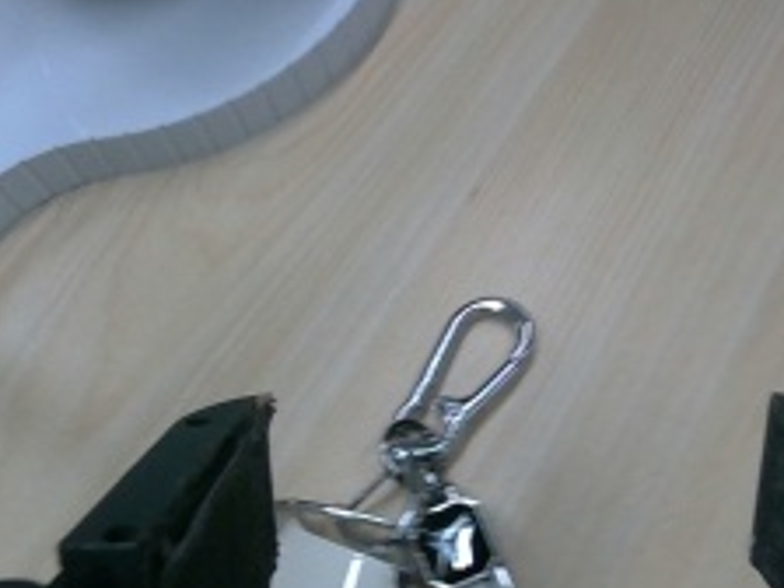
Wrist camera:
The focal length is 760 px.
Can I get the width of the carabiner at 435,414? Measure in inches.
0.7
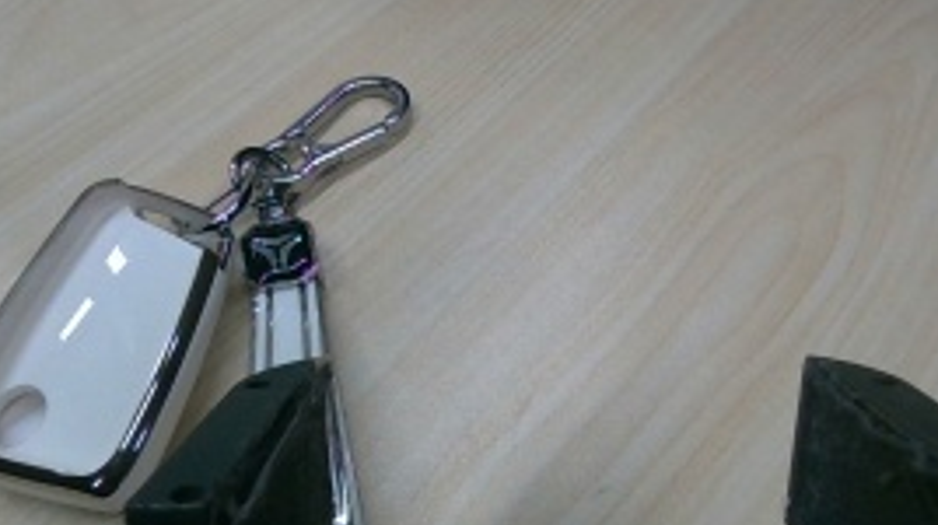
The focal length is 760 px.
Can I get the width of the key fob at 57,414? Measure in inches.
1.6
